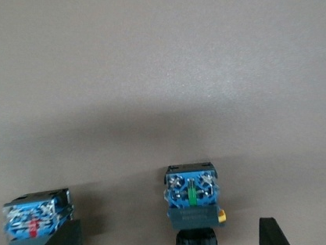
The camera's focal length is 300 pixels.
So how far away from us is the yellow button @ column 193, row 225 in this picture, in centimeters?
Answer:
19.9 cm
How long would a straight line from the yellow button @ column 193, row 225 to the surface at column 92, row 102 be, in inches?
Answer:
4.4 in
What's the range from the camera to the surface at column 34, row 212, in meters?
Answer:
0.207 m
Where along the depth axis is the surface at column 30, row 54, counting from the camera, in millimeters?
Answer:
227 mm
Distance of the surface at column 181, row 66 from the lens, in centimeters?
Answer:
22.1 cm
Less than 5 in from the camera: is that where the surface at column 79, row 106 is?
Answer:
no
